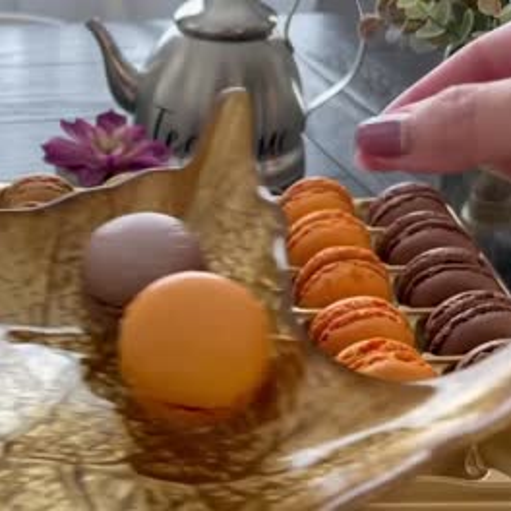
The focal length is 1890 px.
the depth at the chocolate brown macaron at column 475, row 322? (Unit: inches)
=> 35.3 in
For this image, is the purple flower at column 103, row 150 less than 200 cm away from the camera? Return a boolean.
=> true
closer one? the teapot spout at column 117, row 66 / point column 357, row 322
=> point column 357, row 322
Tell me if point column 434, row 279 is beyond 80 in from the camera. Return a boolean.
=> false
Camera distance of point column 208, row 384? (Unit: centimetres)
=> 80.9 cm
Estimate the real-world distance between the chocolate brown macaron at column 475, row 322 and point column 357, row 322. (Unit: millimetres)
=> 56 mm
